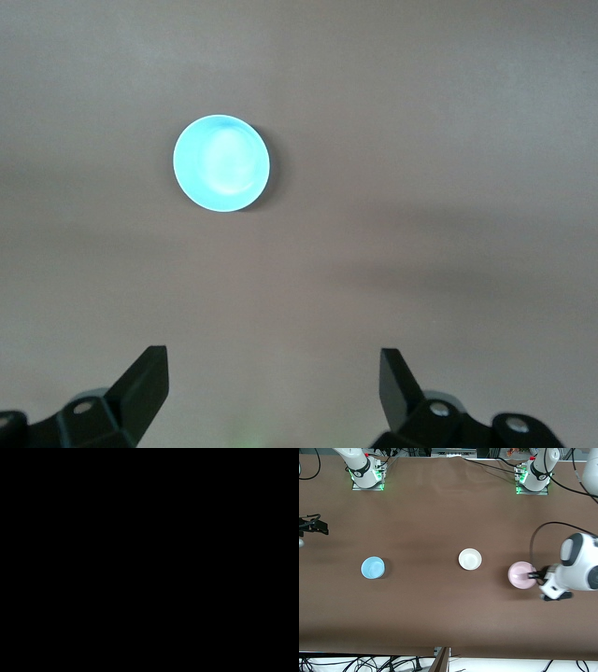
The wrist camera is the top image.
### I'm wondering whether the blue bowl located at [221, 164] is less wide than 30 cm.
Yes.

